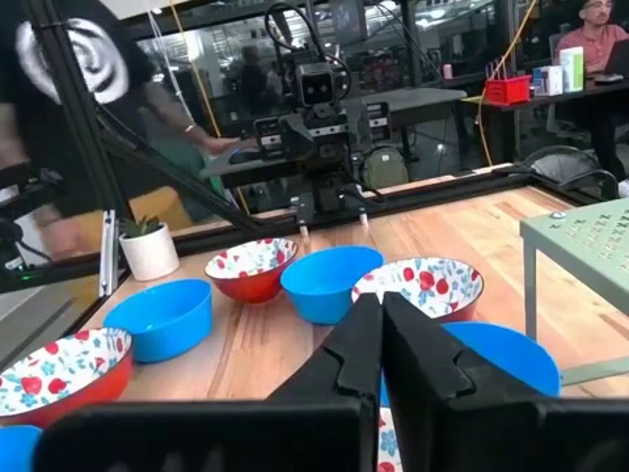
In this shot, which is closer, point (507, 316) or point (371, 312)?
point (371, 312)

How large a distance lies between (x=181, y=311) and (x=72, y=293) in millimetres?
382

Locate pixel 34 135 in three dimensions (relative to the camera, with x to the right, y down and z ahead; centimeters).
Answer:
(-142.1, -51.0, 223.4)

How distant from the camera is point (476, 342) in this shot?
319mm

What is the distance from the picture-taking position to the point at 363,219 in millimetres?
748

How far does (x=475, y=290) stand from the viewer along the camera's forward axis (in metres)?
0.369

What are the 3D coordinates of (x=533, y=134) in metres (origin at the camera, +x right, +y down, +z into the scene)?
(1.478, -0.683, 2.754)

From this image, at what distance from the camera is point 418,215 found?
738 mm

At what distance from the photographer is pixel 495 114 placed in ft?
8.813

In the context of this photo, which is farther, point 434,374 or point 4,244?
point 4,244

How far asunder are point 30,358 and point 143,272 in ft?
0.961

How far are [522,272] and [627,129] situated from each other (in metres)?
2.888

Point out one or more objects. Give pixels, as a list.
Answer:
- blue bowl (499, 354)

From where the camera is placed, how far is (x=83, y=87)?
0.698 metres

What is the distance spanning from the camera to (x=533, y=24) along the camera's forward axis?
2.889m

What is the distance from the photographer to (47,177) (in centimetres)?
93.2

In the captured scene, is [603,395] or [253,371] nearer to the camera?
[603,395]

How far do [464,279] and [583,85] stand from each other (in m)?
2.658
